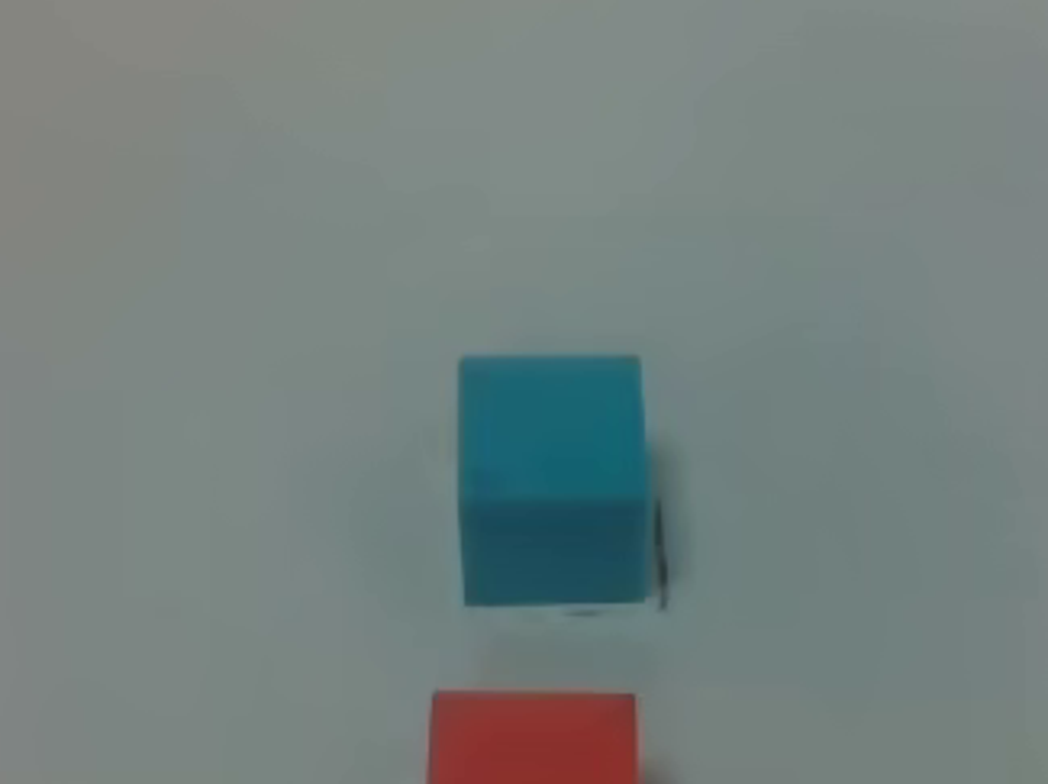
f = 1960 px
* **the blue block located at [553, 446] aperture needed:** 4.0 cm.
